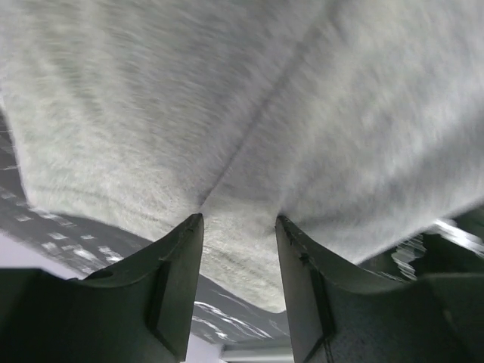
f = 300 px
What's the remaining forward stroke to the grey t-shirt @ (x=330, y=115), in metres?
0.007 m
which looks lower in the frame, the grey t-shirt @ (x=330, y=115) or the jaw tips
the jaw tips
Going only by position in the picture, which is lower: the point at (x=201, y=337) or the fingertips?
the point at (x=201, y=337)
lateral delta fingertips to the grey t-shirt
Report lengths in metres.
right by 0.034 m
